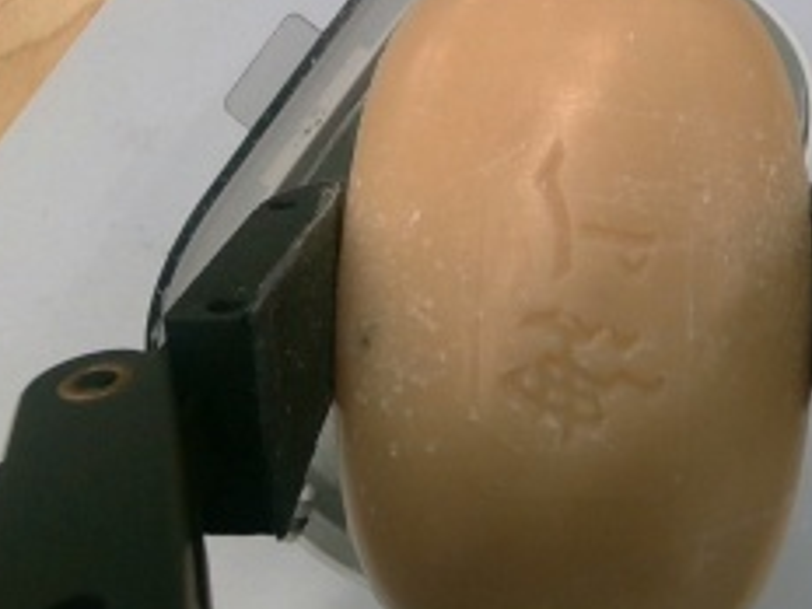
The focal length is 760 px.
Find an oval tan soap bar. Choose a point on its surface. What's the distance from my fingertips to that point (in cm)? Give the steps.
Where the fingertips would meet: pixel (555, 223), depth ≈ 10.8 cm
Oval tan soap bar: pixel (575, 313), depth ≈ 7.6 cm
Forward = object depth - fingertip depth = 7.6 - 10.8 = -3.2 cm
Right of the fingertips ≈ 0.1 cm
Down from the fingertips ≈ 1.0 cm
Total distance = √(forward² + right² + down²) = √((-3.2)² + 0.1² + 1.0²) = 3.4 cm
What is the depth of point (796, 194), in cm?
8.7
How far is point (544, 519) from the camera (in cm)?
7.7
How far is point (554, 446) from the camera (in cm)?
7.6
